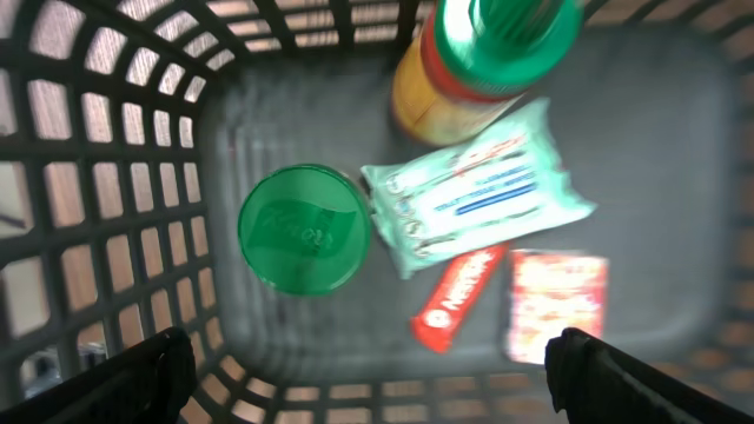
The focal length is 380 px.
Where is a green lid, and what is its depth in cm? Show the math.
Pixel: (304, 230)
Edge pixels: (238, 229), (369, 229)
Apparent size = 369 − 238 = 131 px
Actual size ≈ 6.5 cm
Depth = focal length × actual size ÷ apparent size = 380 × 6.5 ÷ 131 = 18.9 cm
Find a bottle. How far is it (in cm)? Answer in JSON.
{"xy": [493, 42], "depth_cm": 10.6}
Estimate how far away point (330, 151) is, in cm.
26.6
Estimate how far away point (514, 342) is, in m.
0.26
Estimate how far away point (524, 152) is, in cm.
22.4
